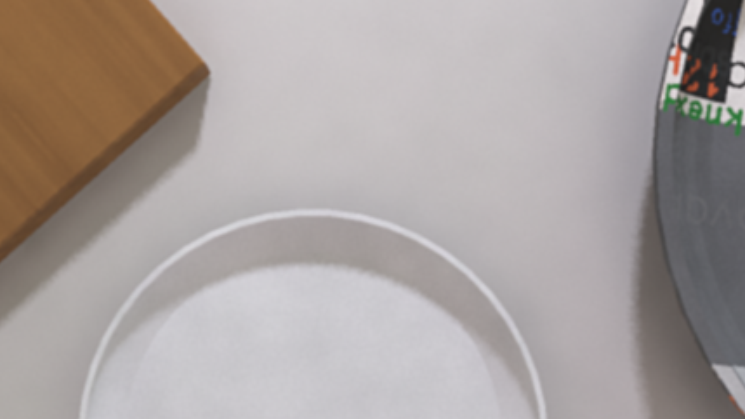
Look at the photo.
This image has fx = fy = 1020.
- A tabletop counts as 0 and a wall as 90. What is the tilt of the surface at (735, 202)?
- ~0°
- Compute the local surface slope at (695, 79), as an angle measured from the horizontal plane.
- ~34°
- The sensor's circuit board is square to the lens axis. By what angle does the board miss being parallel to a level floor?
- ~5°
